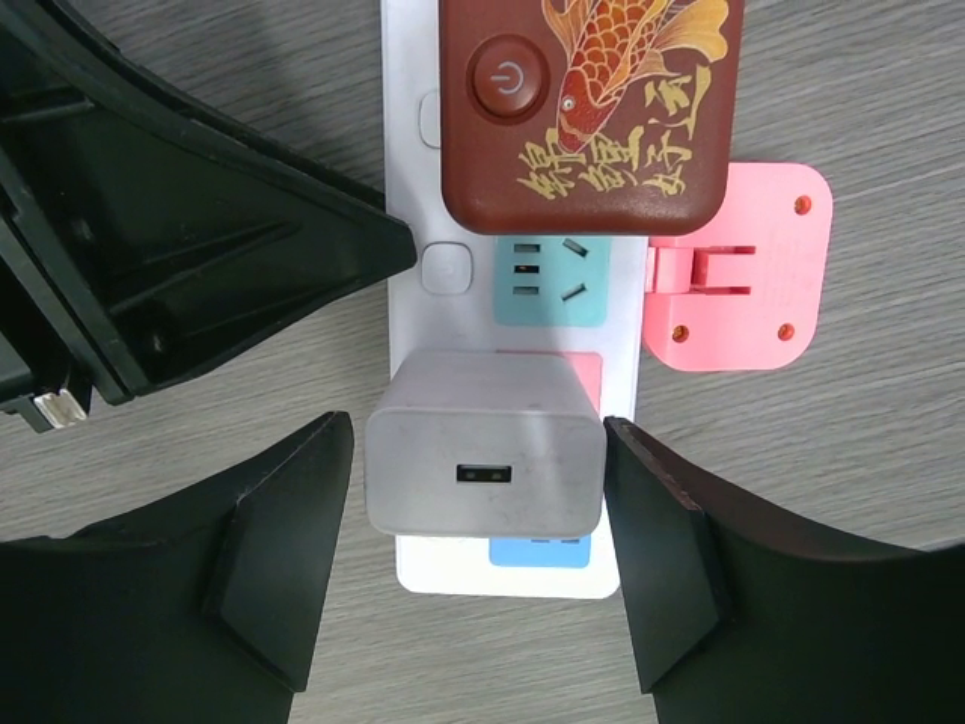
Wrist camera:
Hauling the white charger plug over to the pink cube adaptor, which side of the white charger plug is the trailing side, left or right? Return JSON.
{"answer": "left"}
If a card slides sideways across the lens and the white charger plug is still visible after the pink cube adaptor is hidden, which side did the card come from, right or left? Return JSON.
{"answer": "right"}
